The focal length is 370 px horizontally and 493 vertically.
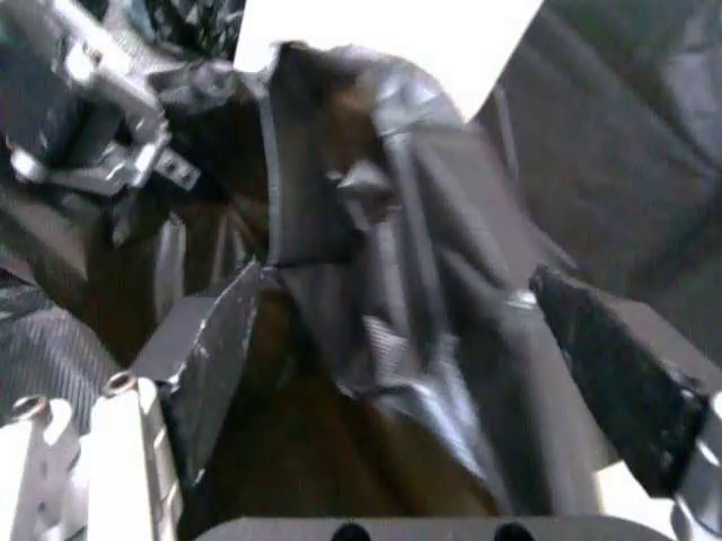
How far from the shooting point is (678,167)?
11.53 inches

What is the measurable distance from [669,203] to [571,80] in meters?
0.112

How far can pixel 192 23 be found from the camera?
30.16 inches

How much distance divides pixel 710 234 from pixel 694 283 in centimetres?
3.2

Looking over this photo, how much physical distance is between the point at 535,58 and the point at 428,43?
0.162 m

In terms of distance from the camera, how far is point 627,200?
0.321 metres

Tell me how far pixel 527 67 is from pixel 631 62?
0.078 meters

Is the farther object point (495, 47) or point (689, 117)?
point (495, 47)

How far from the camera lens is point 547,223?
36.9 centimetres

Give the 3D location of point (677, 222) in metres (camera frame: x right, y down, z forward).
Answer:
(0.266, -0.030, 0.300)

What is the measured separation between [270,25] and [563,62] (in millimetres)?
499

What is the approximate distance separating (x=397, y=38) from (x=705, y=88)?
0.319m

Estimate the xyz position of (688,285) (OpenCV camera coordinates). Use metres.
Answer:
(0.278, 0.009, 0.303)

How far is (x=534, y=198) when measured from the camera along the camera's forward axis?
0.371 metres

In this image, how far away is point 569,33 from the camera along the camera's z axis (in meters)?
0.308

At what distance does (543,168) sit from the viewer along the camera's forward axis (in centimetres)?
35.6

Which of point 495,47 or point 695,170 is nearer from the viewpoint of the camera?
point 695,170

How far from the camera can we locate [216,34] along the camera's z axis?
78.9 centimetres

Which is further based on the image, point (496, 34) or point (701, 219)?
point (496, 34)

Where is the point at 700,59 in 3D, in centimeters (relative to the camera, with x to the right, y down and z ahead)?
(26.0, -12.0, 27.4)

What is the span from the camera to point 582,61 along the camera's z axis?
31.1 cm
